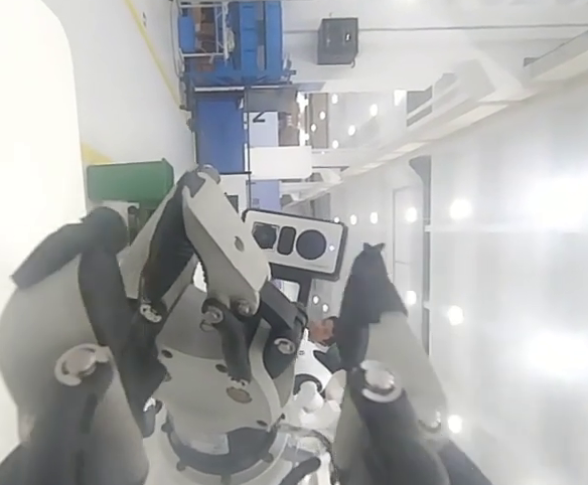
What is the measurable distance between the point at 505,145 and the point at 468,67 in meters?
1.043

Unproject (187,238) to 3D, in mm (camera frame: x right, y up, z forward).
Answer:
(-40, 1, 160)

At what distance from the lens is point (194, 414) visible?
0.660 feet

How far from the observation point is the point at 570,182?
5.140 metres

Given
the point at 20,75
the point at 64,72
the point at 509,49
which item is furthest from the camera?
the point at 509,49

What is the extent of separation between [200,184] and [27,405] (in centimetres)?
8.8

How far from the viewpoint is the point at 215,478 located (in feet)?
0.722

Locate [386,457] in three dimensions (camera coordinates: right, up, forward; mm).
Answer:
(15, -37, 77)

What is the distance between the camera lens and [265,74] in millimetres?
5801

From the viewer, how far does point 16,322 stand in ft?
0.305

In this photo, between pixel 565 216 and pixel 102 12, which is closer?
pixel 102 12

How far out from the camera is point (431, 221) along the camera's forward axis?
22.021 feet

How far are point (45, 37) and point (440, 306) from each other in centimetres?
639.7

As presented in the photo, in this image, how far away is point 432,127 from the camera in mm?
6481

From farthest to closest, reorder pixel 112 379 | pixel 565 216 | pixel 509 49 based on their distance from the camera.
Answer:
pixel 509 49 > pixel 565 216 > pixel 112 379

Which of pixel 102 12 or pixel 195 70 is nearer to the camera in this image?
pixel 102 12

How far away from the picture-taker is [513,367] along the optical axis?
539.5 cm

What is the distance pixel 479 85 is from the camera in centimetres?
576.6

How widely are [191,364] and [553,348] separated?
571.0 centimetres

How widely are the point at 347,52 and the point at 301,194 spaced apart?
2.221m

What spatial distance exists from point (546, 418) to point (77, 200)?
565.9cm

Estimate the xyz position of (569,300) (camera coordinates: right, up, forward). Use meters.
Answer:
(2.802, -0.631, 4.970)

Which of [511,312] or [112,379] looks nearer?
[112,379]
